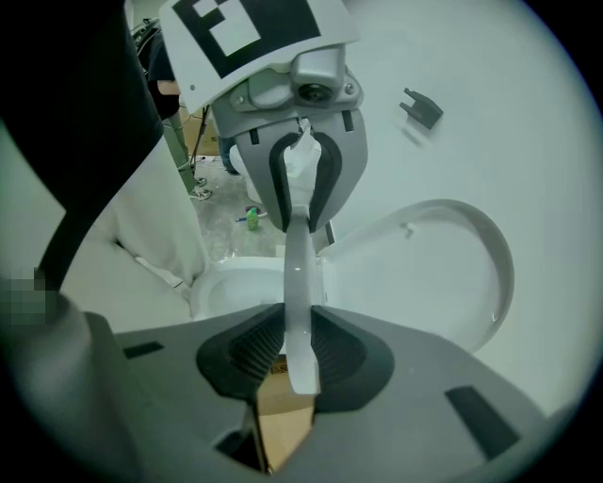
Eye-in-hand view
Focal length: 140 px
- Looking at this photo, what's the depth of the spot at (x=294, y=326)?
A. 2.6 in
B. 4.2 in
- B. 4.2 in
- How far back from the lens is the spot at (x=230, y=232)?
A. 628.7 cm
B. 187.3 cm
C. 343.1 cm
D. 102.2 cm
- D. 102.2 cm
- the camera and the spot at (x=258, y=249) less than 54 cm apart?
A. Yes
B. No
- B. No
